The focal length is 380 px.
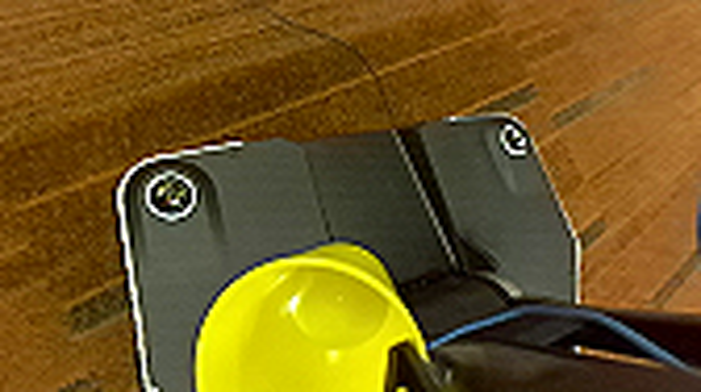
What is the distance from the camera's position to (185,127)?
742 mm

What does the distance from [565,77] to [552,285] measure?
0.895 m

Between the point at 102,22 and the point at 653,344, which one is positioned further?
the point at 102,22

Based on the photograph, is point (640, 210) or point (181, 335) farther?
point (640, 210)

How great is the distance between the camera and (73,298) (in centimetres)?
61.8

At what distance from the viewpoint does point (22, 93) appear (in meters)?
0.657

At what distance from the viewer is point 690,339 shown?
20.1 cm

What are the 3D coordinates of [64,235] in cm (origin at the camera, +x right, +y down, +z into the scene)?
(-48.0, 6.6, 63.4)

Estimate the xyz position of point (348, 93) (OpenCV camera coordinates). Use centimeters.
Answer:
(-0.5, -24.1, 89.1)

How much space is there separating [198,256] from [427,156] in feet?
1.164

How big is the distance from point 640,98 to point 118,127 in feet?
5.304

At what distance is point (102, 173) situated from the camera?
26.54 inches

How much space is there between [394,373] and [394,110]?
33.98 inches

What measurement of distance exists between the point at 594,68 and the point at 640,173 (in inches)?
15.14

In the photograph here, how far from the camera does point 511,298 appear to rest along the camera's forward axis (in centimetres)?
43.0

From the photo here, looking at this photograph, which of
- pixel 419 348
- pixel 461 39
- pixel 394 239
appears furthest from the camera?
pixel 461 39

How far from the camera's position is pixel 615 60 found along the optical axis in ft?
4.372

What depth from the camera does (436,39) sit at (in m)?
1.036

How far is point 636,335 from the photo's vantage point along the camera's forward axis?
0.710 feet

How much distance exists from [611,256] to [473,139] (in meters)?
0.827

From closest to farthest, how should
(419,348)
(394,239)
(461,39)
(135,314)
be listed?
(419,348)
(135,314)
(394,239)
(461,39)

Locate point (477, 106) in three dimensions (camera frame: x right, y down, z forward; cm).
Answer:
(35.3, -25.0, 105.0)

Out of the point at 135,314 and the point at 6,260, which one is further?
the point at 6,260
